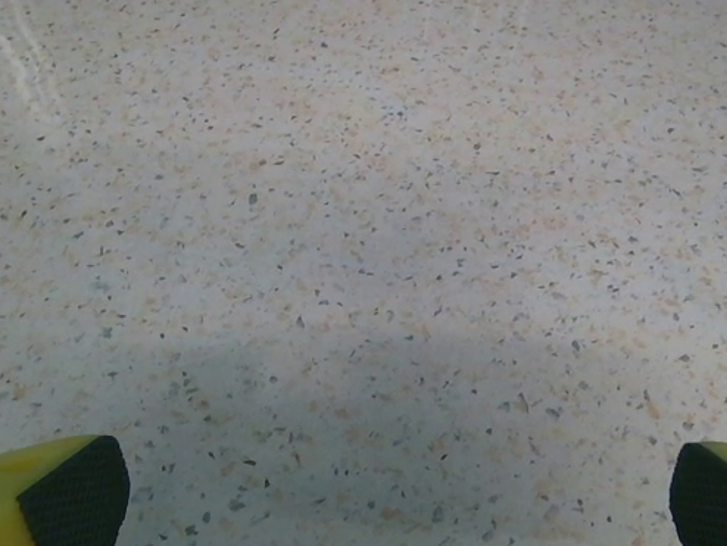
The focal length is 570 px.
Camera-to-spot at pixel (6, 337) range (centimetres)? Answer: Roughly 18.4cm from the viewpoint.
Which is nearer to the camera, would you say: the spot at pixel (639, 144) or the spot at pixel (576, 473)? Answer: The closer one is the spot at pixel (576, 473).
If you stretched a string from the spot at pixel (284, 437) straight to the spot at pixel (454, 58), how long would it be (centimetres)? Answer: approx 20.1cm
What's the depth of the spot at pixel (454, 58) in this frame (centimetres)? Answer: Close to 27.9cm.
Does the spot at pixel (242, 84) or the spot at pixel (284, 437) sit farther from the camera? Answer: the spot at pixel (242, 84)
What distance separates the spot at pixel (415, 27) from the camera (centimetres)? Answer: Estimated at 29.5cm.
